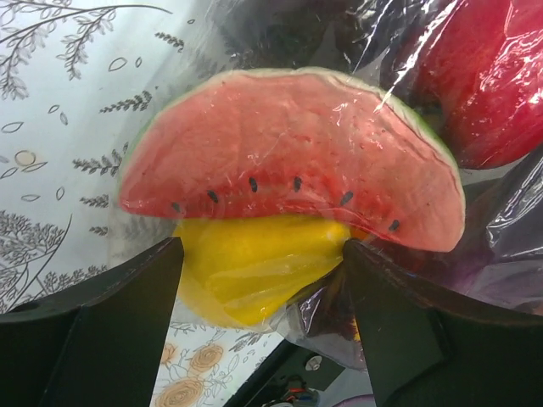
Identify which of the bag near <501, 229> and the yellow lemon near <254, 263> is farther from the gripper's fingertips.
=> The bag
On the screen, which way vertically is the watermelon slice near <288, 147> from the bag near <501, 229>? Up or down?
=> Up
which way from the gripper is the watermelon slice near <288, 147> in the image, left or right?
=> Right
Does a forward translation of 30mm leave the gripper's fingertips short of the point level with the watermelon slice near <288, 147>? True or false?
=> False
